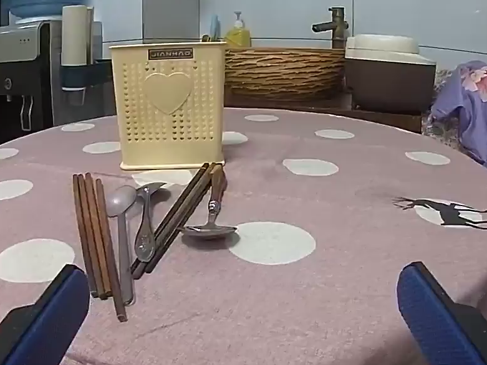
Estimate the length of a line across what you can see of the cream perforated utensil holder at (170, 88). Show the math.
Physical span ≈ 13.0 cm
Edges: (117, 108), (223, 104)
Span in pixels = √((223 - 117)² + (108 - 104)²) = 106 px
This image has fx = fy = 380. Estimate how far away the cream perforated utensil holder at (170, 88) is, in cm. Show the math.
Depth = focal length × physical span / span in pixels = 380 × 13.0 / 106 = 46.6 cm
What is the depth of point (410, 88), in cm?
82.2
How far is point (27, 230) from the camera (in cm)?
30.2
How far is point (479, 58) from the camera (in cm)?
114.0
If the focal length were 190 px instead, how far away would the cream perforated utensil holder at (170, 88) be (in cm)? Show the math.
Depth = focal length × physical span / span in pixels = 190 × 13.0 / 106 = 23.3 cm
